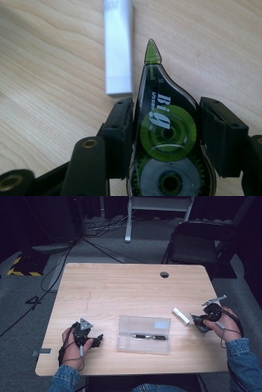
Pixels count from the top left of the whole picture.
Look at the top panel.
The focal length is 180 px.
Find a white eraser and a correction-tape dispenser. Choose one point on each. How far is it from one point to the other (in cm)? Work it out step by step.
White eraser: pixel (118, 45), depth ≈ 13.0 cm
Correction-tape dispenser: pixel (165, 136), depth ≈ 8.8 cm
Gap across the image ≈ 6.5 cm
Depth gap = 13.0 - 8.8 = 4.2 cm
Distance = √(gap across the image² + depth gap²) = √(6.5² + 4.2²) = 7.7 cm
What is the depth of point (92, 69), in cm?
14.8
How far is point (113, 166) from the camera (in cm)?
7.3
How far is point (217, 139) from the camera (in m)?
0.08
